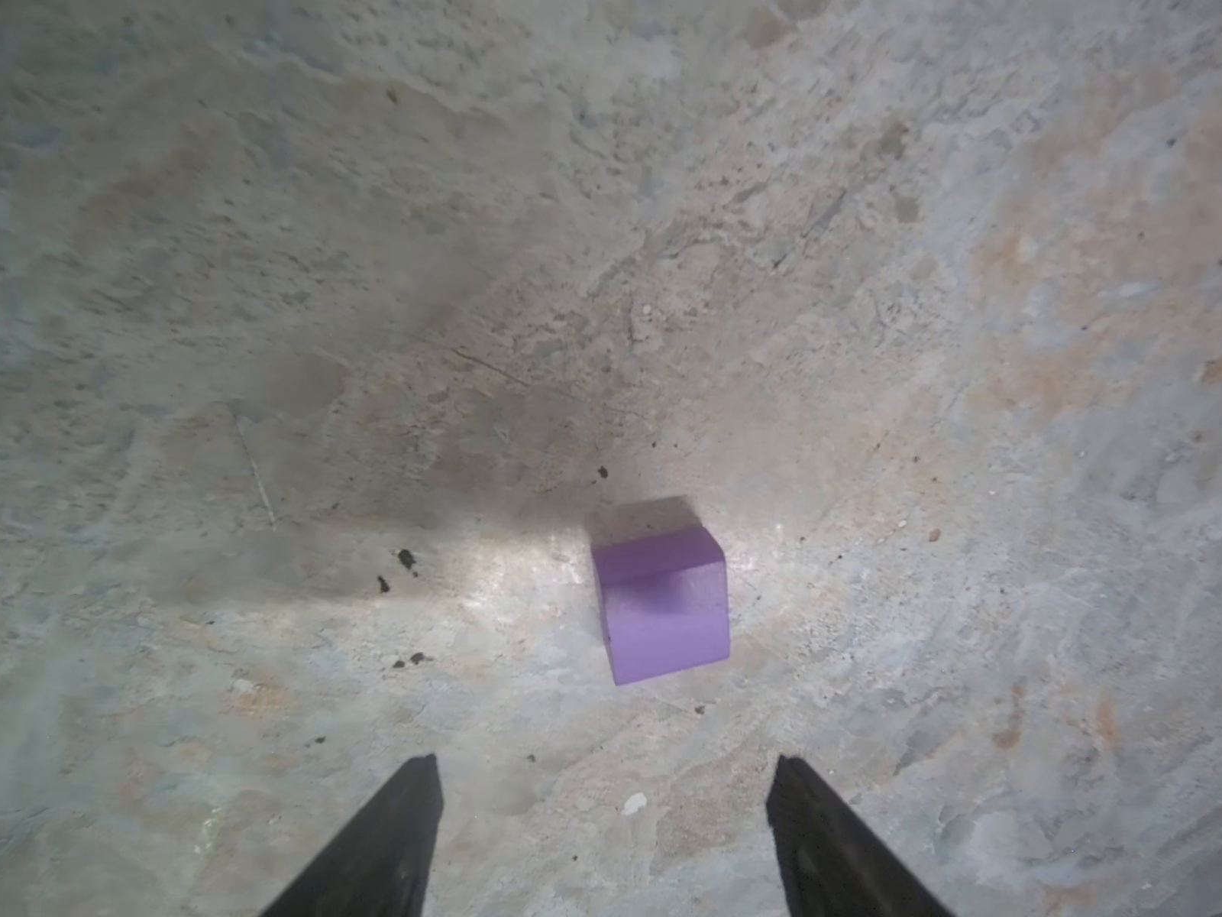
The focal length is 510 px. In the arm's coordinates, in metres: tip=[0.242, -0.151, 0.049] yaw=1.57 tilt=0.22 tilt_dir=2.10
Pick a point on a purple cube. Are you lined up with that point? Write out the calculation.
Purple cube: at (660, 606)
Where the gripper would land: (570, 634)
Error right in the picture ≈ 0.019 m
Error up in the picture ≈ 0.015 m
Picture right, in the arm's axes = (cos(yaw), sin(yaw)) = (cos(1.57), sin(1.57)) = (0.001, 1.000)
Picture up, in the arm's axes = (-sin(yaw), cos(yaw)) = (-1.000, 0.001)
Move = error right * picture right + error up * picture up = 0.019 * (0.001, 1.000) + 0.015 * (-1.000, 0.001) = (-0.015, 0.019) m
Goal = tip + move = (0.242, -0.151) + (-0.015, 0.019) = (0.227, -0.132) m
Length of the move = sqrt((-0.015)^2 + 0.019^2) = 0.024 m
Lined up (within 0.02 m)? 0.024 >= 0.02, so no
